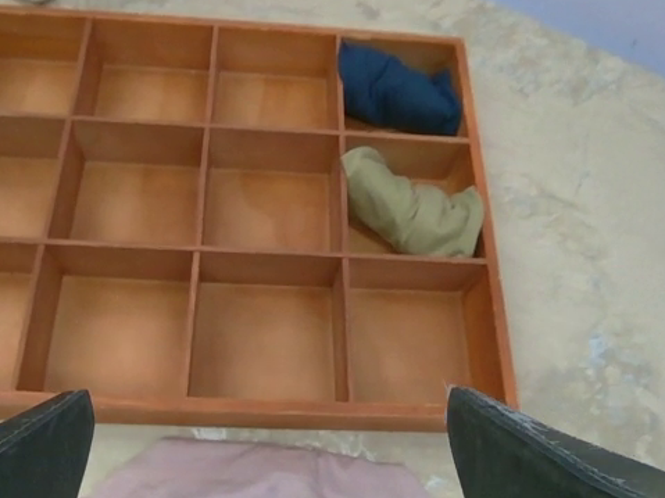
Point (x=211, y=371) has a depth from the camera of 14 inches.
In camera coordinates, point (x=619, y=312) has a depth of 16 inches.
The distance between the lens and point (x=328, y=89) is 17 inches.
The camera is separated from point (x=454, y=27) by 20 inches.
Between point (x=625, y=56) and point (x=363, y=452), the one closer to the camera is point (x=363, y=452).
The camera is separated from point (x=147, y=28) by 16 inches.
